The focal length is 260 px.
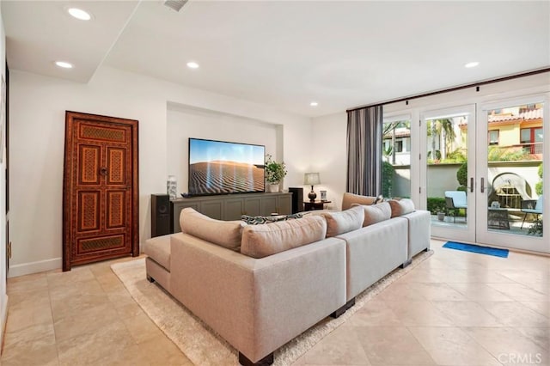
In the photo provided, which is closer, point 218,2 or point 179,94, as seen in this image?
point 218,2

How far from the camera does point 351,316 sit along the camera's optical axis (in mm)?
2117

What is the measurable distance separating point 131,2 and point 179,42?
1126 mm

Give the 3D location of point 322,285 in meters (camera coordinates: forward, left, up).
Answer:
(1.89, -0.35, -0.75)

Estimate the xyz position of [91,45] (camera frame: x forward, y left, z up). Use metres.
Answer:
(2.41, 1.71, 1.28)

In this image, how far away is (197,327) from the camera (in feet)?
6.37

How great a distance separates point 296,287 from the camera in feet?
5.57

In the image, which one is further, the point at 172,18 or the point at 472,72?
the point at 472,72

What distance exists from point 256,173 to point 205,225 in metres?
3.43

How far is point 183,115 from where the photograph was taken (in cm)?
457

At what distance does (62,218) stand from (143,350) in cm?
244

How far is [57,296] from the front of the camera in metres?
2.47

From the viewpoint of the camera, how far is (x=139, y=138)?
3795mm

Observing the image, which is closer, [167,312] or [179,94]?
[167,312]

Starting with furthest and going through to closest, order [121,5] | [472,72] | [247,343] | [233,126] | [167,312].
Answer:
[233,126]
[472,72]
[167,312]
[121,5]
[247,343]

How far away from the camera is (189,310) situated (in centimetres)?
217

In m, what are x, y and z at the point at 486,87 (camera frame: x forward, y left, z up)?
(4.14, -3.39, 1.53)

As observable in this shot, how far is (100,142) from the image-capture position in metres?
3.40

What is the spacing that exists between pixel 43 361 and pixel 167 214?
87.9 inches

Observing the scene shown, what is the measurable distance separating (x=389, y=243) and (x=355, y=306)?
848mm

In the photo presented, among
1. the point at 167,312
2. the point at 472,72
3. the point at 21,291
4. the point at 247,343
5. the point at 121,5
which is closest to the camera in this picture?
the point at 247,343

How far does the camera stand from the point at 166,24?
8.32 ft

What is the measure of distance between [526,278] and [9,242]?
581 centimetres
